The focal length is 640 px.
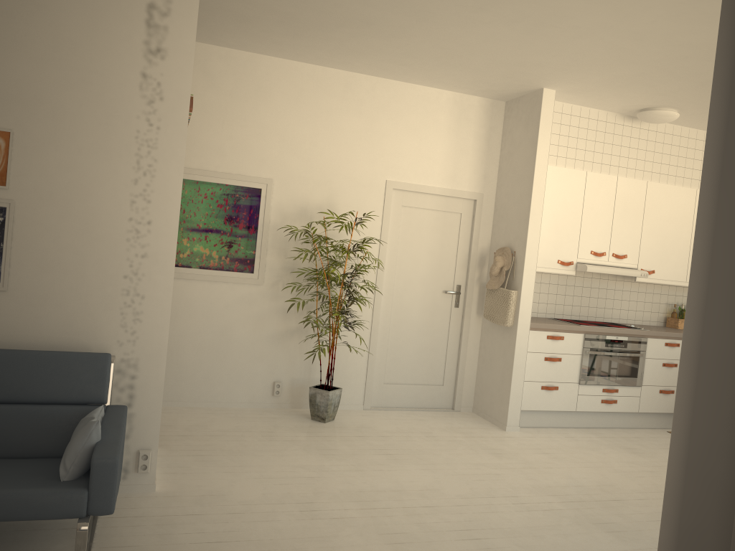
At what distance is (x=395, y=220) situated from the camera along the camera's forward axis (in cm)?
564

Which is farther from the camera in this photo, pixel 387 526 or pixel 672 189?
pixel 672 189

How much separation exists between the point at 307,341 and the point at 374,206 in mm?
1300

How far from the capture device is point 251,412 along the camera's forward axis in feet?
17.0

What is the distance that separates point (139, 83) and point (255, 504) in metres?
2.28

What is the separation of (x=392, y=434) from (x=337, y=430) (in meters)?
0.43

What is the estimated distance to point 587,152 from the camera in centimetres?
580

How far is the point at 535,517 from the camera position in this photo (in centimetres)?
359

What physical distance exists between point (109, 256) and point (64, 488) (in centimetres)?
125

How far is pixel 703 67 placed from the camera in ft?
14.5

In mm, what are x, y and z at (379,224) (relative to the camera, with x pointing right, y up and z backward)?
(104, 408, -5566)

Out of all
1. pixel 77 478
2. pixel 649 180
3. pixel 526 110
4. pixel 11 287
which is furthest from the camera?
pixel 649 180

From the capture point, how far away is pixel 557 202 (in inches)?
225

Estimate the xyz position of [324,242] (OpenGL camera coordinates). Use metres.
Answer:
(-0.35, 0.23, -5.16)

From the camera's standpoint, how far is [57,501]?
238 centimetres

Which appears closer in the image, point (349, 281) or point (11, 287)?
point (11, 287)

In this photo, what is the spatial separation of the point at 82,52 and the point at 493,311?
381 centimetres

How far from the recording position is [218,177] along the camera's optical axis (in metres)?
5.10

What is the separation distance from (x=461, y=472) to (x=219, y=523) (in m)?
1.75

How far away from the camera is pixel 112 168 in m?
3.25

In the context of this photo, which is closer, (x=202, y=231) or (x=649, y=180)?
(x=202, y=231)

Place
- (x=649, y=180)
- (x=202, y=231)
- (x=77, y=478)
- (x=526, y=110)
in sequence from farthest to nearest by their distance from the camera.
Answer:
(x=649, y=180) → (x=526, y=110) → (x=202, y=231) → (x=77, y=478)

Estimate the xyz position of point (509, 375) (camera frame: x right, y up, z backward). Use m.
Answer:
(1.21, -0.89, -5.42)
